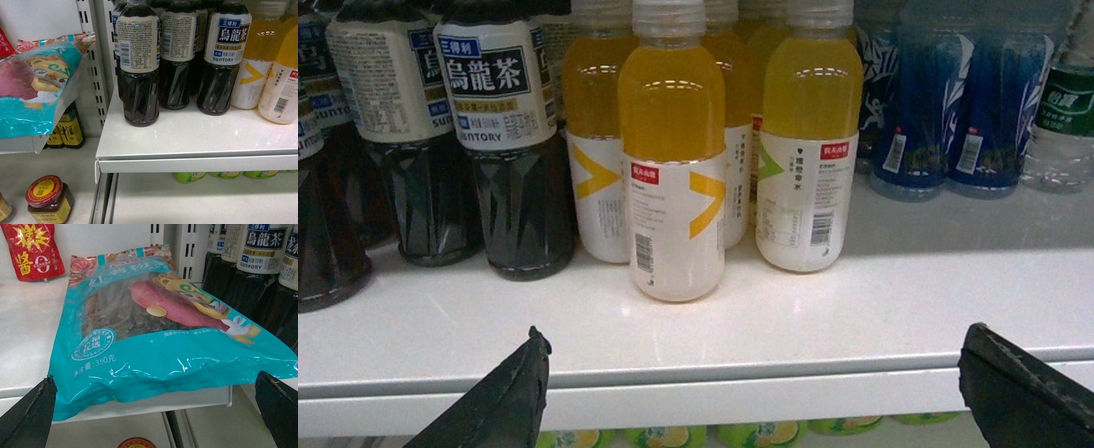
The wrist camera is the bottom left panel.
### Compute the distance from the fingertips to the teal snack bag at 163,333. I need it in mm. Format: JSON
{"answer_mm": 116}

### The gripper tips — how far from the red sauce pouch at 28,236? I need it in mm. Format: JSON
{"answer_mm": 441}

